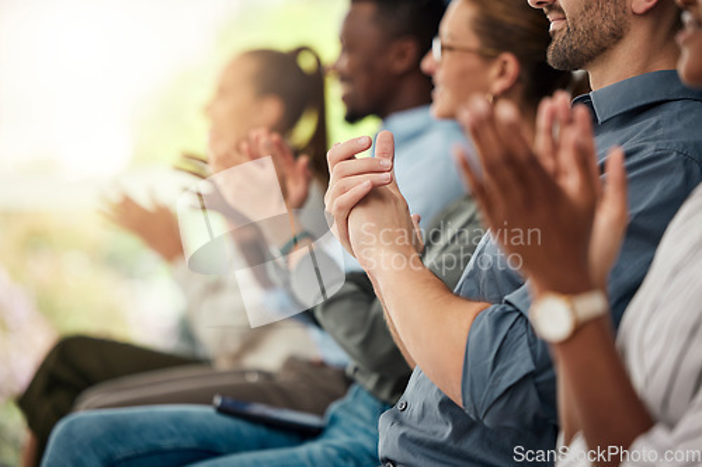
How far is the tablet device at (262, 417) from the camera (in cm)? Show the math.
Opposite edges: (212, 402), (324, 428)
True size ≈ 18.9 cm
Size in the image = √((324 - 212)² + (428 - 402)²) = 115 px
Focal length ≈ 1910 px
Depth = focal length · true size / size in the image = 1910 · 18.9 / 115 = 313.9 cm
